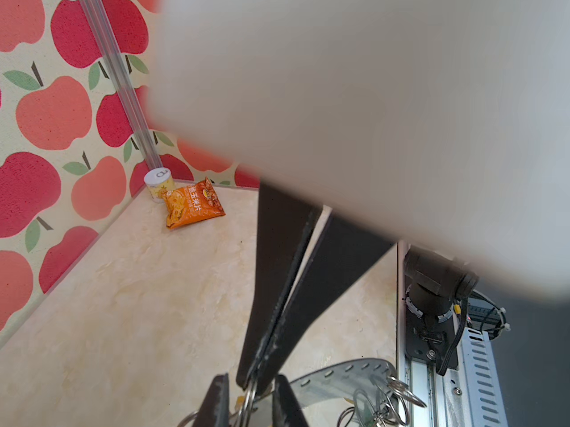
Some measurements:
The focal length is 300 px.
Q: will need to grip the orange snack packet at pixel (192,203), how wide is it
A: 129 millimetres.
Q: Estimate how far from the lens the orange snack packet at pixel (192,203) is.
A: 763 millimetres.
